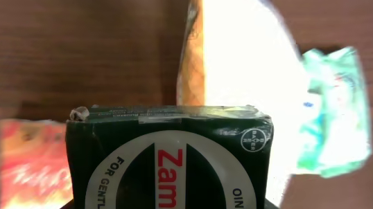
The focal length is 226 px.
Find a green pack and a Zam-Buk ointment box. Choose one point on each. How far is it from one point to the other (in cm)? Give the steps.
Green pack: at (333, 110), depth ~ 20.0 cm
Zam-Buk ointment box: at (170, 172), depth ~ 6.7 cm
Difference in the image plane ~ 15.2 cm
Depth difference = 20.0 - 6.7 = 13.3 cm
Distance = sqrt(difference in the image plane**2 + depth difference**2) = sqrt(15.2**2 + 13.3**2) = 20.2 cm
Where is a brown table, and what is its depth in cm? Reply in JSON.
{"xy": [45, 56], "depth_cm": 16.4}
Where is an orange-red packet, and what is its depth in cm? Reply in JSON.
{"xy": [28, 176], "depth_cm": 12.8}
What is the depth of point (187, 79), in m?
0.141
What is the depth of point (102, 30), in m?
0.177
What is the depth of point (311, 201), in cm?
23.5
